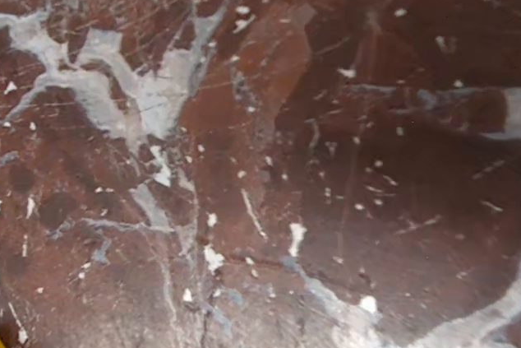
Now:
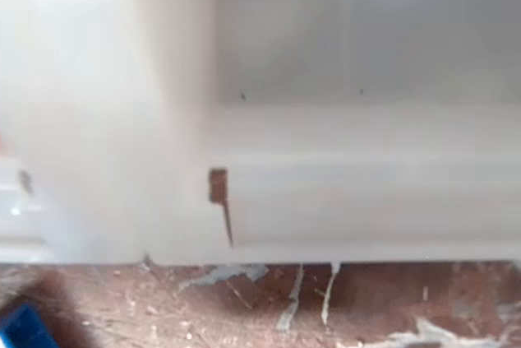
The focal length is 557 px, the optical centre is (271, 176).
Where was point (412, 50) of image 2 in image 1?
out of view
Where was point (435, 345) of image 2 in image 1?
[5, 29]
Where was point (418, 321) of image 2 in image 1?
out of view
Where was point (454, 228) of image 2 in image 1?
out of view
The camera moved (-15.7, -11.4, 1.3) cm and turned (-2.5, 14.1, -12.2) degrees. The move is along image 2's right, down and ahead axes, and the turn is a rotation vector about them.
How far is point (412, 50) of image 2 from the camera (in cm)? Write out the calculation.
In image 1: out of view, so can't triangulate
Depth ≈ 12.4 cm
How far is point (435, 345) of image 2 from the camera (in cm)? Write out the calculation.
In image 1: (5, 29)
Lens distortion: small, but non-square pixels can throw off triangulation
Depth ≈ 14.1 cm
